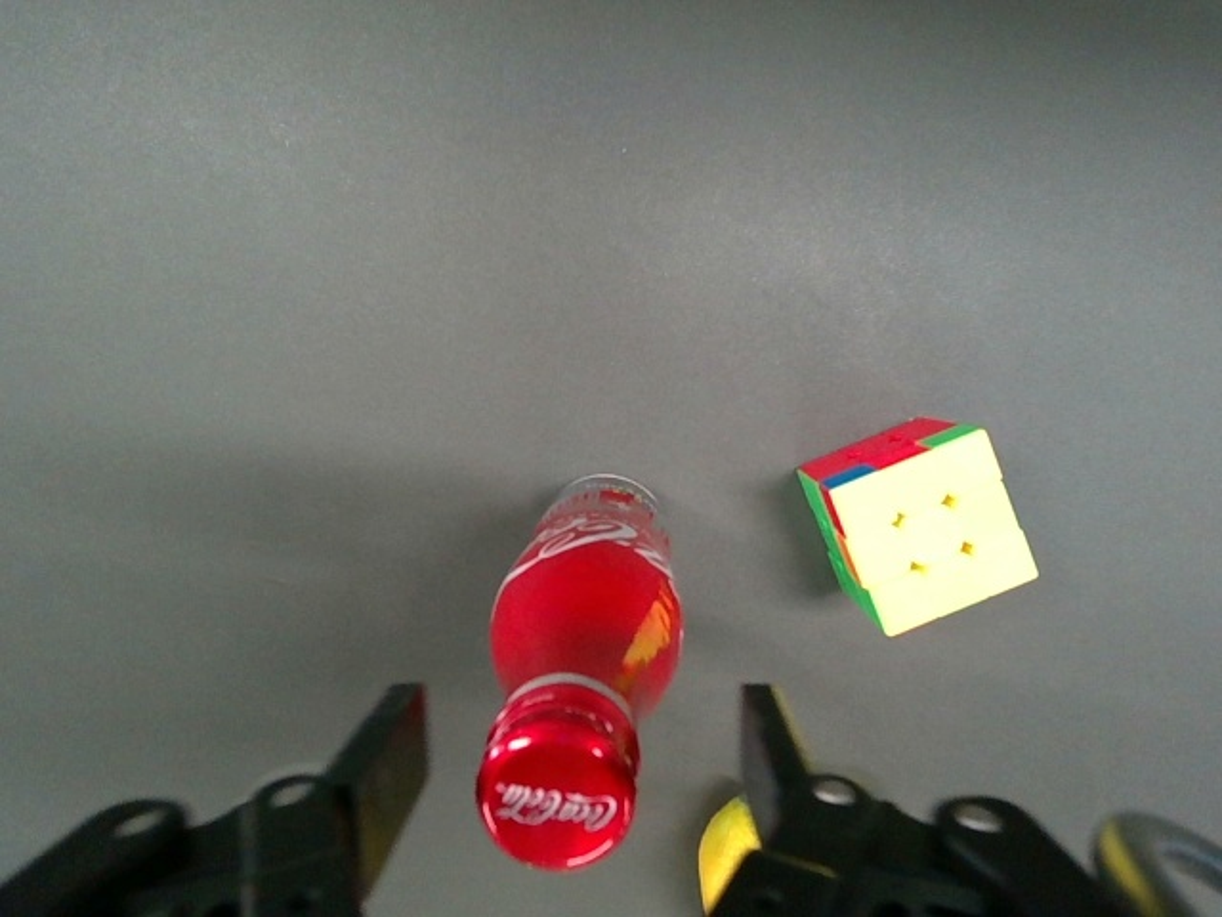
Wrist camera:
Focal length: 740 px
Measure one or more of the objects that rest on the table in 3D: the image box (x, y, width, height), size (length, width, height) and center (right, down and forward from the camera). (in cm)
1. red Coca-Cola bottle: [477, 476, 205, 393], [4.2, 4.1, 18.7], [-0.5, 3.5, 21.5] cm
2. Rubik's cube: [798, 418, 239, 218], [6.2, 6.1, 5.3], [11.0, 2.2, 27.8] cm

